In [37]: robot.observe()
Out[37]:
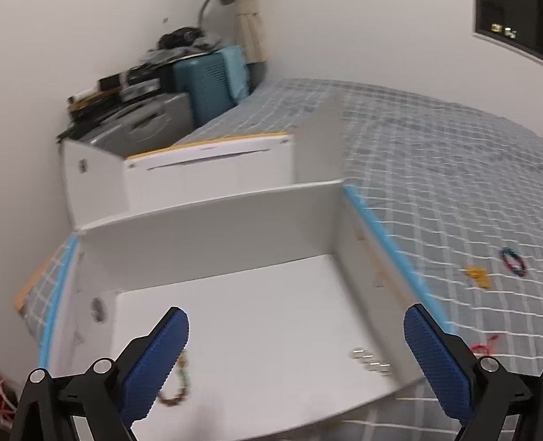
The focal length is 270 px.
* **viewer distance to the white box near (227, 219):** 312 mm
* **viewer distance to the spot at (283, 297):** 332 mm
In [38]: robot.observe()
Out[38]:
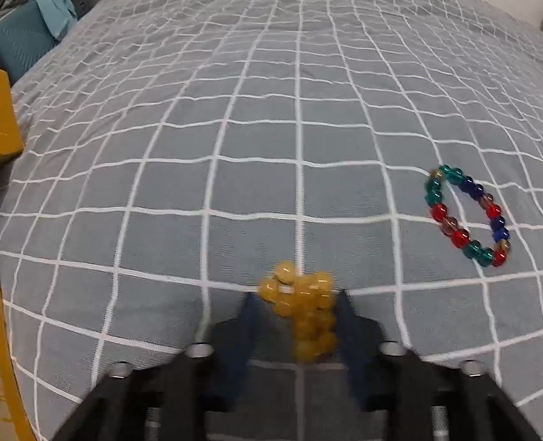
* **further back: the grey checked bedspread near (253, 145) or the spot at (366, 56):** The spot at (366, 56)
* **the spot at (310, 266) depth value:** 122 mm
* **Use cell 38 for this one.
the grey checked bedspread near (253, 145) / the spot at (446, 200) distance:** 121 mm
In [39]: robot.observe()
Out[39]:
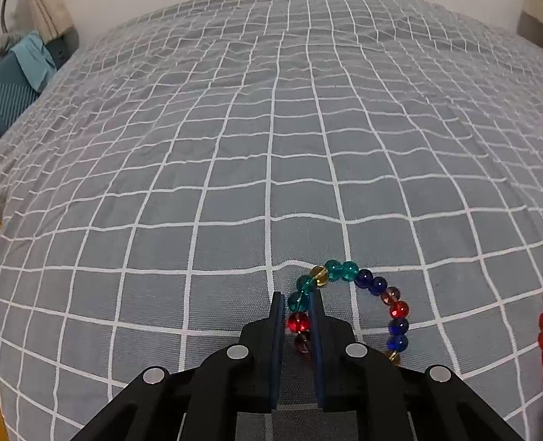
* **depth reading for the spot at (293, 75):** 343 mm
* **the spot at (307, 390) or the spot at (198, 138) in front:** The spot at (307, 390)
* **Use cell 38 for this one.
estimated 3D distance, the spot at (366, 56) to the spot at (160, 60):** 249 mm
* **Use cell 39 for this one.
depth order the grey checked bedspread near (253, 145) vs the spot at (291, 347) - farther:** The grey checked bedspread near (253, 145)
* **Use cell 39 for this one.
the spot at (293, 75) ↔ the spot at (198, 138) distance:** 182 mm
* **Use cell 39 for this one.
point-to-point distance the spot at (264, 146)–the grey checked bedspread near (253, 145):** 10 mm
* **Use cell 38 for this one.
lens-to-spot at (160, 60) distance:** 276 mm
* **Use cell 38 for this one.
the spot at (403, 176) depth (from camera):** 146 mm
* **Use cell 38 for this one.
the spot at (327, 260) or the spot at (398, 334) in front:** The spot at (398, 334)
